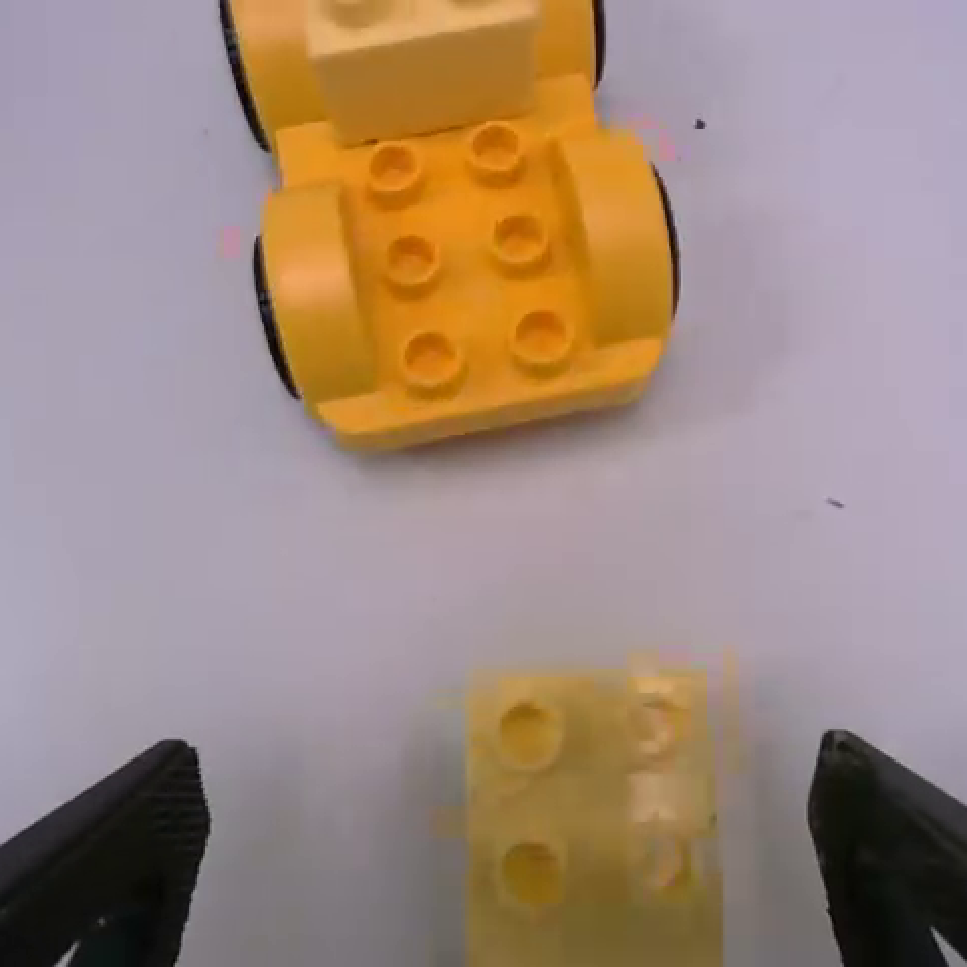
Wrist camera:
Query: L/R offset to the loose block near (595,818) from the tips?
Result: 1 cm to the right
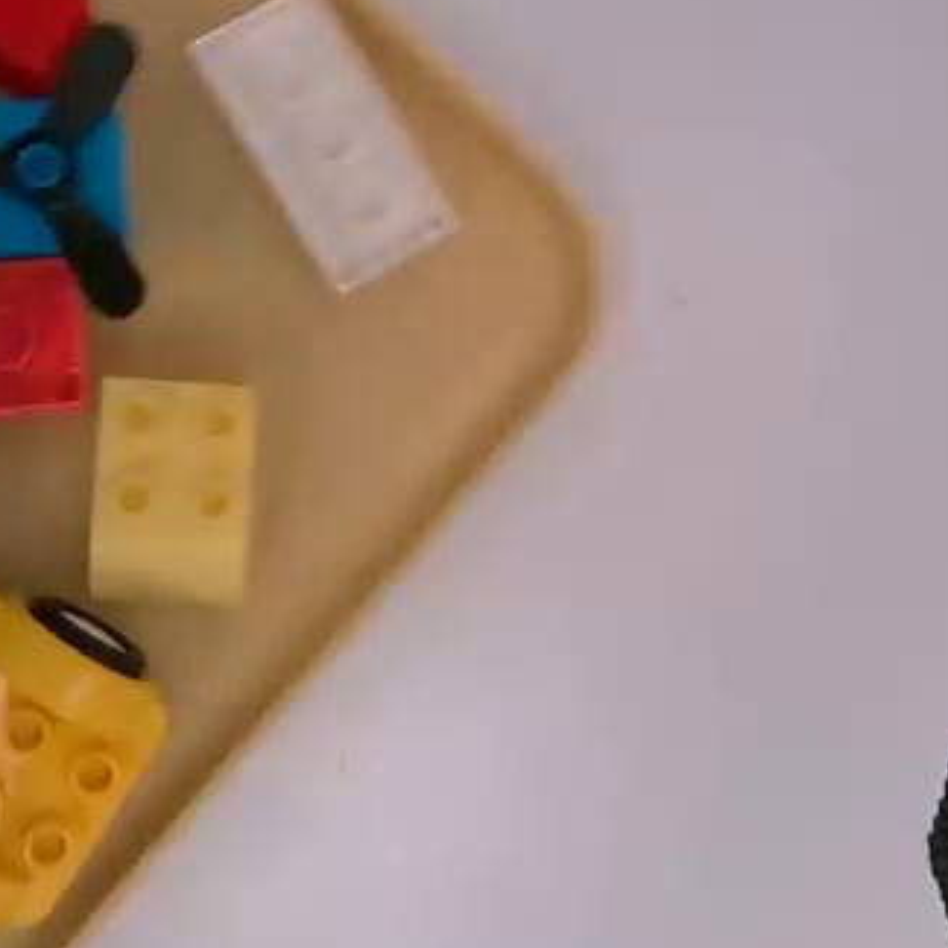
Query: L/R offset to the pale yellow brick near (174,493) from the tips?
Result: 5 cm to the left
